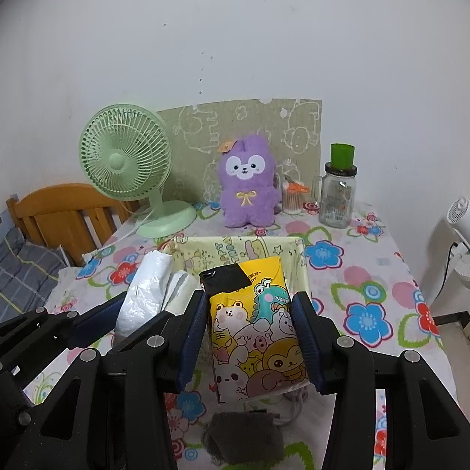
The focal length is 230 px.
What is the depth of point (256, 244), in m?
0.329
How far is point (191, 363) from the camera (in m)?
0.077
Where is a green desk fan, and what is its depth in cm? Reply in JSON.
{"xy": [125, 144], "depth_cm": 36.5}
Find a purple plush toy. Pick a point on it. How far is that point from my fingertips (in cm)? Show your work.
Where the fingertips would meet: at (252, 302), depth ≈ 12.9 cm
Purple plush toy: at (246, 168), depth ≈ 50.6 cm
Forward = object depth - fingertip depth = 50.6 - 12.9 = 37.7 cm
Right of the fingertips ≈ -0.9 cm
Down from the fingertips ≈ -19.5 cm
Total distance = sqrt(forward^2 + right^2 + down^2) = sqrt(37.7^2 + (-0.9)^2 + (-19.5)^2) = 42.5 cm
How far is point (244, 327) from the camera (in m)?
0.102
